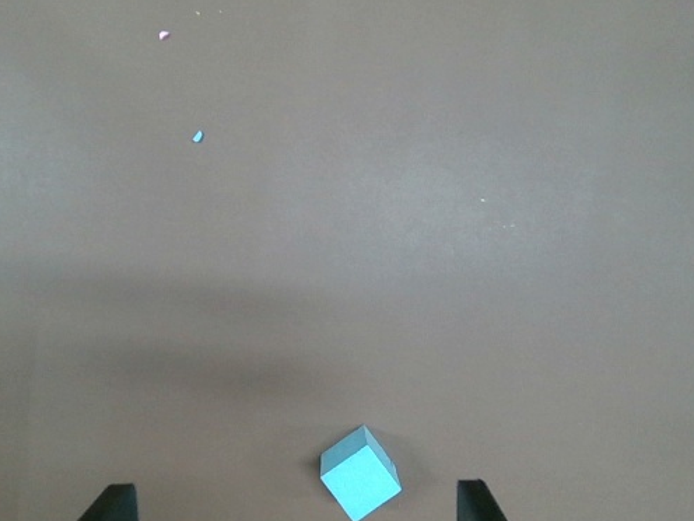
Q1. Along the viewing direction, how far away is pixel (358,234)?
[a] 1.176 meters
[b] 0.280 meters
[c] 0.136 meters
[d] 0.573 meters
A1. [d] 0.573 meters

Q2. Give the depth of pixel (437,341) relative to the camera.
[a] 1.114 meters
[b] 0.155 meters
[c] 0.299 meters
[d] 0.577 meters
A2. [d] 0.577 meters

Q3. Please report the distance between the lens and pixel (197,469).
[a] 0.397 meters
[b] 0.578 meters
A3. [b] 0.578 meters

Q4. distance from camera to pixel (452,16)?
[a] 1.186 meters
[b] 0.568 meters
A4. [b] 0.568 meters

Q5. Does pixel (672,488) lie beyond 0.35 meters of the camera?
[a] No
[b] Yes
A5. [b] Yes

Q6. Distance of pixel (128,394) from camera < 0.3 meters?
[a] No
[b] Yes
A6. [a] No

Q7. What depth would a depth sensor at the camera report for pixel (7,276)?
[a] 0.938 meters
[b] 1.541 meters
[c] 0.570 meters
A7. [c] 0.570 meters

